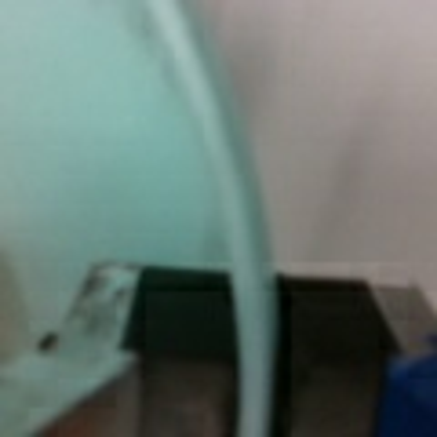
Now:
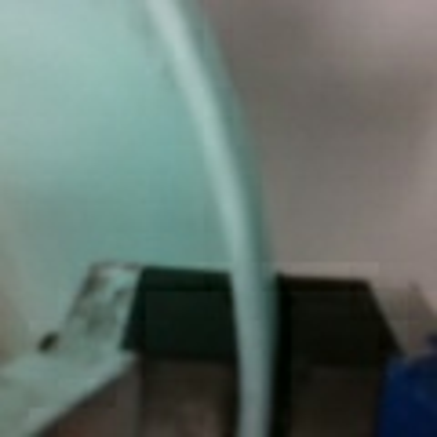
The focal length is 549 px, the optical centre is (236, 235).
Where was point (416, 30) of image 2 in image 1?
out of view
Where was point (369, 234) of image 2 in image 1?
out of view
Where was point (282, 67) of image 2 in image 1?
out of view
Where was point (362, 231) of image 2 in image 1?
out of view
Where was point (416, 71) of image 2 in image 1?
out of view
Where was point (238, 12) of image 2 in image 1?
out of view
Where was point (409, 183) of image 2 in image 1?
out of view
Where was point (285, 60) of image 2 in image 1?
out of view
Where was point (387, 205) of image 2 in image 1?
out of view
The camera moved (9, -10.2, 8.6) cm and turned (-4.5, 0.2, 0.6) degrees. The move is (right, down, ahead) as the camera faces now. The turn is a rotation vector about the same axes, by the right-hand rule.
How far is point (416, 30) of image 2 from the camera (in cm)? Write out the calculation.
Same point in image 1: out of view, so can't triangulate
Depth by eye ≈ 15.7 cm
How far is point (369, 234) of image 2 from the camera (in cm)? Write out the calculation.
Same point in image 1: out of view, so can't triangulate
Depth by eye ≈ 17.2 cm
